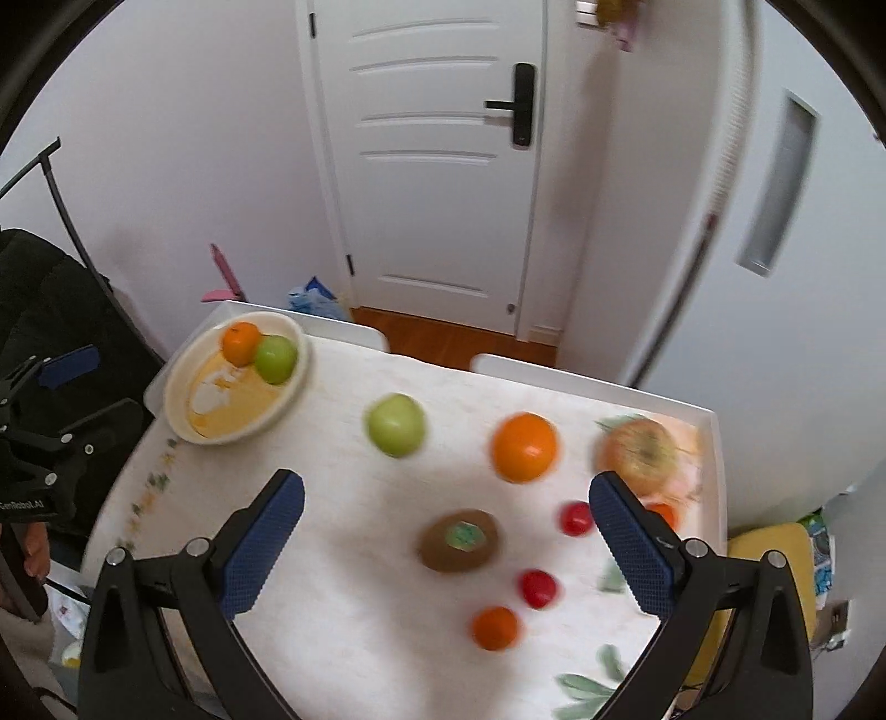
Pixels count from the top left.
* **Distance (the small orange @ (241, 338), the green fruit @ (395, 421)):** 23cm.
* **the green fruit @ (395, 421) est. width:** 5cm.
